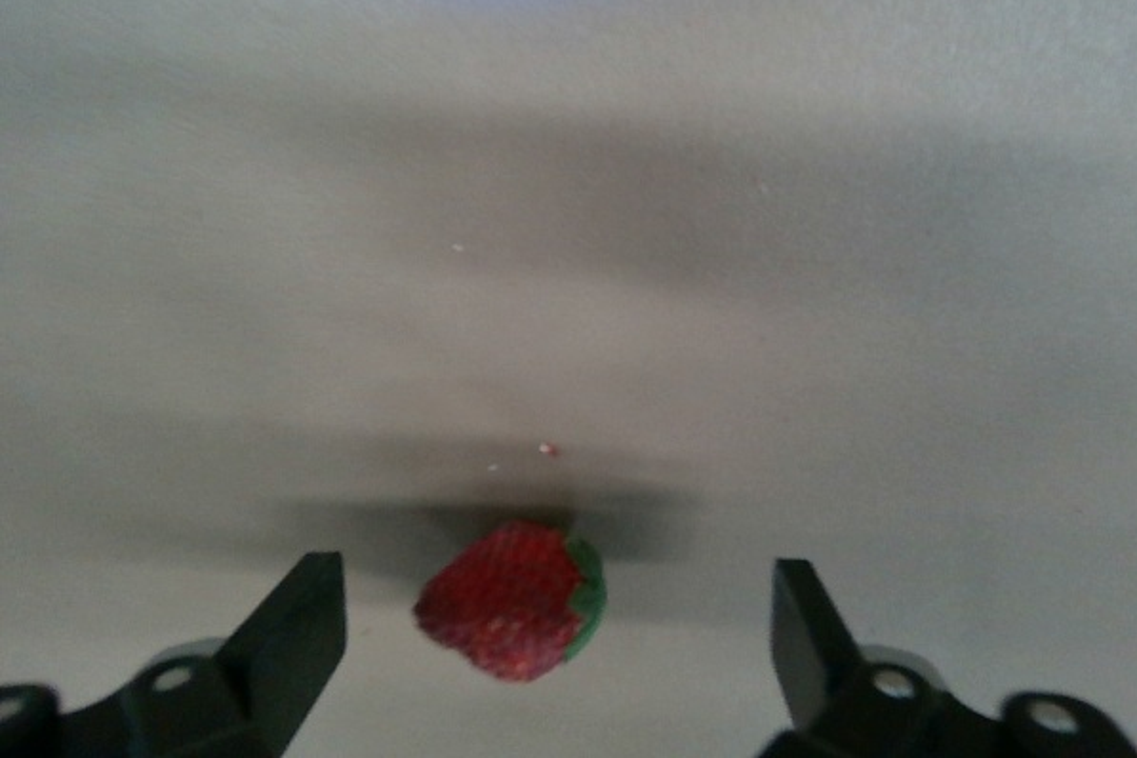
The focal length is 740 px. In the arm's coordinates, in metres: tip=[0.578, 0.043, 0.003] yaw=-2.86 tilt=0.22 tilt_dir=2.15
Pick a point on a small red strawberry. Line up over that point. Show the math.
Small red strawberry: at (518, 600)
Spot straight below the gripper: (565, 572)
Offset right in the picture ≈ -0.009 m
Offset up in the picture ≈ 0.006 m (measured in the arm's xy plane; from this camera angle, the point appears below the landing spot)
Picture right, in the arm's axes = (cos(yaw), sin(yaw)) = (cos(-2.86), sin(-2.86)) = (-0.961, -0.278)
Picture up, in the arm's axes = (-sin(yaw), cos(yaw)) = (0.278, -0.961)
Move = offset right × picture right + offset up × picture up = -0.009 × (-0.961, -0.278) + 0.006 × (0.278, -0.961) = (0.010, -0.003) m
New position = tip + move = (0.578, 0.043) + (0.010, -0.003) = (0.588, 0.040) m
Distance to move = √(0.010² + (-0.003)²) = 0.010 m
Lined up to begin with (within 0.02 m)? 0.010 < 0.02, so yes
